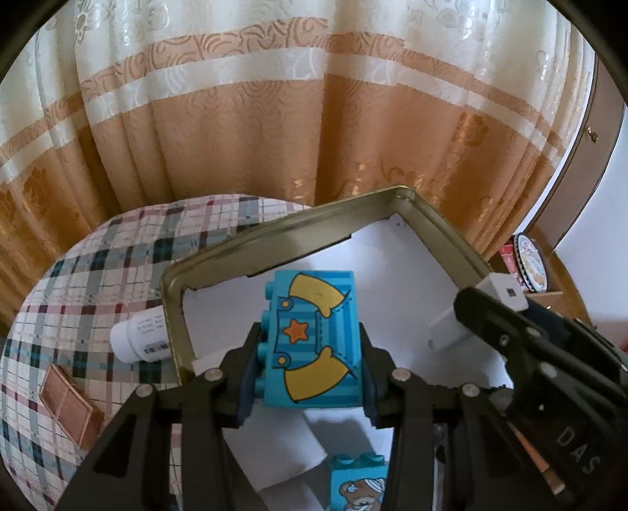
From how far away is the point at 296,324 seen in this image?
0.097m

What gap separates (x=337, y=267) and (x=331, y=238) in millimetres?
25

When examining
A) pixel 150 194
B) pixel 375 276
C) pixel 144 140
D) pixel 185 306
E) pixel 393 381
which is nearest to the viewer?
pixel 393 381

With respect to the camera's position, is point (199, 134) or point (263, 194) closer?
point (199, 134)

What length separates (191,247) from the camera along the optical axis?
0.647 feet

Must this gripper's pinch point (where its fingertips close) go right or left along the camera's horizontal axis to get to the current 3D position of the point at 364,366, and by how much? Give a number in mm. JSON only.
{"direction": "right", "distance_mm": 23}

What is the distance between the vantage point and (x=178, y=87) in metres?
0.160

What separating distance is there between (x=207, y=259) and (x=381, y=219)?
5.74 inches

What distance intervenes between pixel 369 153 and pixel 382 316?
0.225 metres

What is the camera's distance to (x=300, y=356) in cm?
9.0

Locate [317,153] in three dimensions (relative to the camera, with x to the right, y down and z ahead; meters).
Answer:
(0.012, -0.129, 0.248)

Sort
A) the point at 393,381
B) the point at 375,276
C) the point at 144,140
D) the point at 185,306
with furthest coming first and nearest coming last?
the point at 144,140
the point at 375,276
the point at 185,306
the point at 393,381

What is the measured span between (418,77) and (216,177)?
0.328m

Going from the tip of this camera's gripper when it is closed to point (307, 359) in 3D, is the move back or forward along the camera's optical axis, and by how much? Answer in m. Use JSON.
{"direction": "back", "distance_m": 0.042}

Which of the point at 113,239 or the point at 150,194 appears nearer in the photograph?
the point at 113,239

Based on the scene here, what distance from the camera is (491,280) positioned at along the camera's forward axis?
90 mm

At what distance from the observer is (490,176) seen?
1.139 feet

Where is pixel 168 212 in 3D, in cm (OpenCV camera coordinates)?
(-14.6, -6.0, 21.9)

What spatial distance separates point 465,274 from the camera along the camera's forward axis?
0.506 ft

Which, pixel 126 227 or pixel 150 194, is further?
pixel 150 194

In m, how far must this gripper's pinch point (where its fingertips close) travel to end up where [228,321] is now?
0.057

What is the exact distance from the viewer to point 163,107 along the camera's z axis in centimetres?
17.2

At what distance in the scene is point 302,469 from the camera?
88mm

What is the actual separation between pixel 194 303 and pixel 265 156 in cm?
17.9

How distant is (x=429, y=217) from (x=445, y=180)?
37.2 centimetres

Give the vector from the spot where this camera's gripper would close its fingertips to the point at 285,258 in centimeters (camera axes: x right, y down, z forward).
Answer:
(-1.6, -4.3, 5.1)

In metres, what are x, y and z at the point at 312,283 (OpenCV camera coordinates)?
(0.002, 0.007, 0.109)
